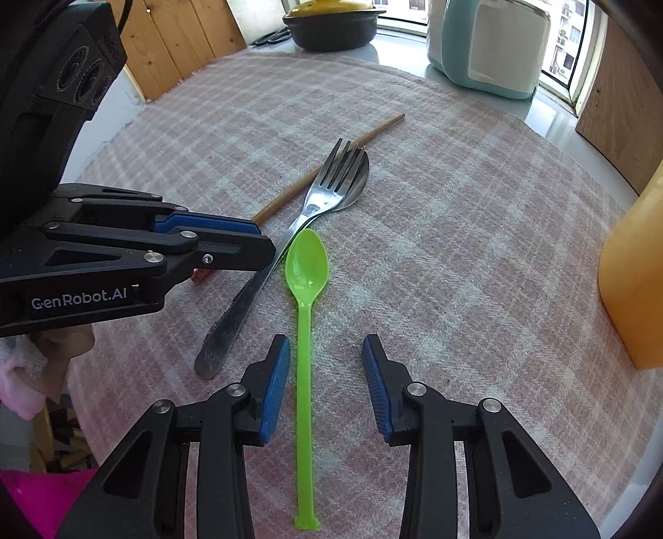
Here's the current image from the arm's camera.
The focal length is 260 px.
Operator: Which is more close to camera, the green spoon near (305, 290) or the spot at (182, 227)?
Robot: The spot at (182, 227) sits closer.
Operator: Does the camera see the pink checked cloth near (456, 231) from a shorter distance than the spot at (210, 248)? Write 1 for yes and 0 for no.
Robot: 0
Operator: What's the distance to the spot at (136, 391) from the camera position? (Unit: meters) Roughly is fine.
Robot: Looks like 0.13 meters.
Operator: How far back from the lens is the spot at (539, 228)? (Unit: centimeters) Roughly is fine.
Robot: Looks like 14 centimeters.
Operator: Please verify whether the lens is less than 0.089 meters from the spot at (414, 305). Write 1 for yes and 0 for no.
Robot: 0
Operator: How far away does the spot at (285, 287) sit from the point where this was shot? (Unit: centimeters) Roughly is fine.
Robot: I'd say 15 centimeters.
